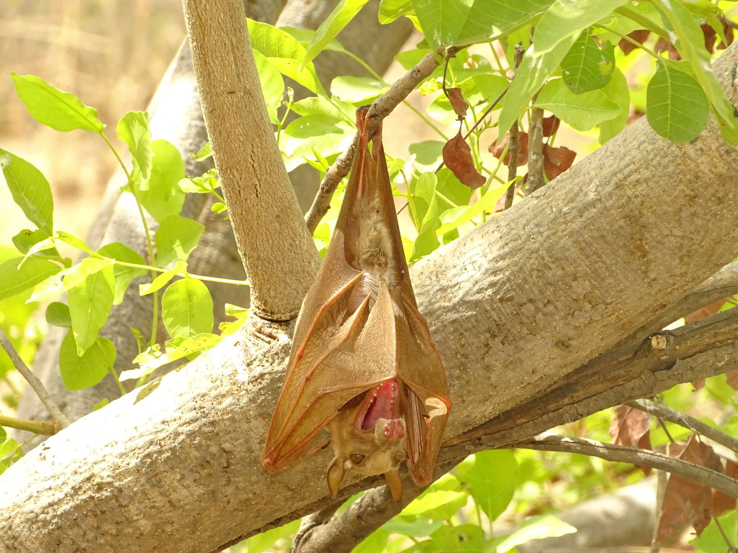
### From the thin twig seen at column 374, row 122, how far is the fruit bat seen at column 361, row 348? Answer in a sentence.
The 3D distance between the thin twig seen at column 374, row 122 and the fruit bat seen at column 361, row 348 comes to 113 millimetres.

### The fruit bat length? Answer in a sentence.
Physically, the fruit bat is about 200 millimetres in length.

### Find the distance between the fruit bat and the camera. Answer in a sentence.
The fruit bat has a depth from the camera of 518 millimetres.

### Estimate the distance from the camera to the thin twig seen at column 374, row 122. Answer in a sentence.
From where the picture was taken, the thin twig seen at column 374, row 122 is about 516 millimetres away.

